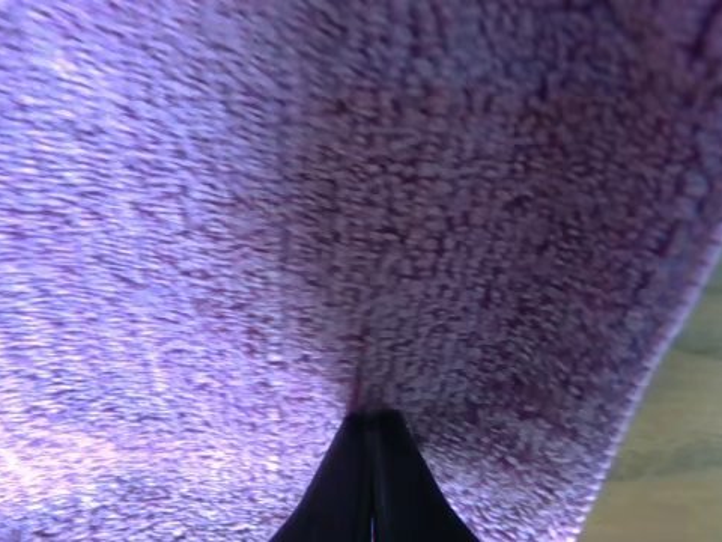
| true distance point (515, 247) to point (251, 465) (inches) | 2.6 |
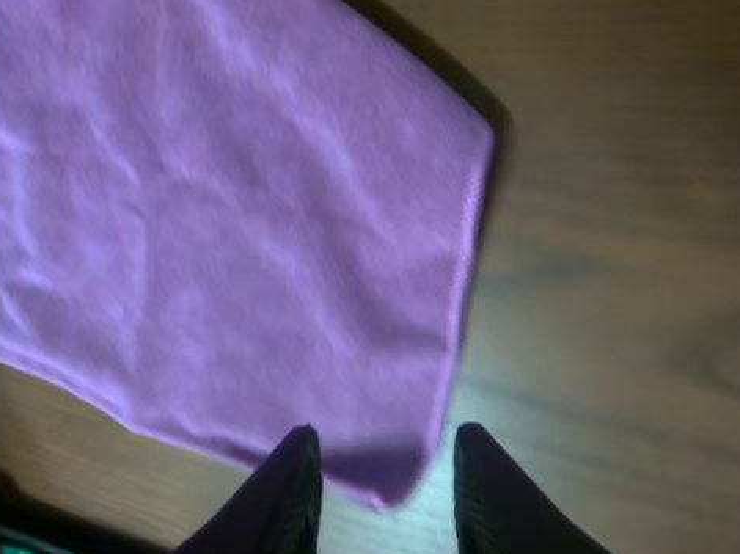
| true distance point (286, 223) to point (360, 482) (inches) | 5.1 |
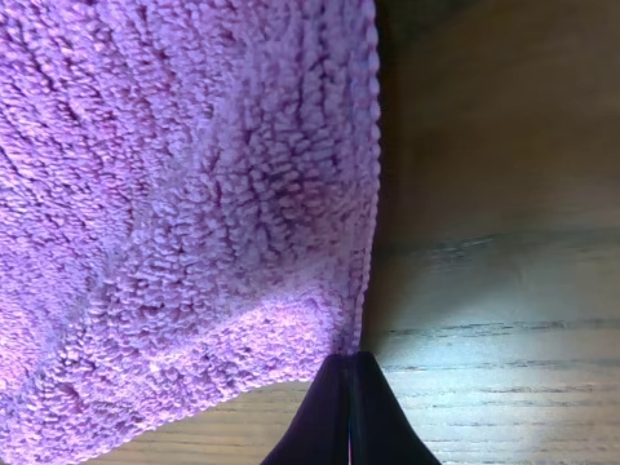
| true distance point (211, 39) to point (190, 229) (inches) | 1.4 |
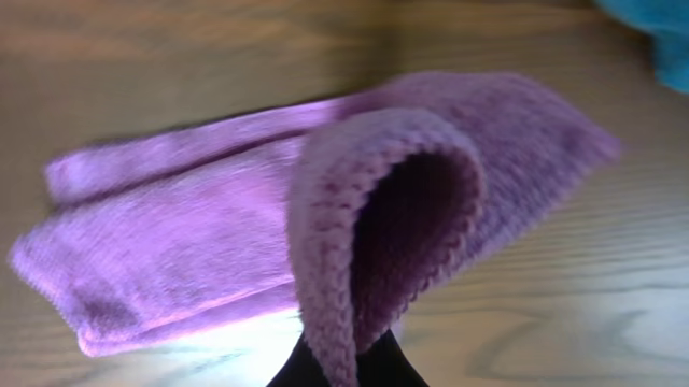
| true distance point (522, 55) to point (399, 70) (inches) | 2.7 |
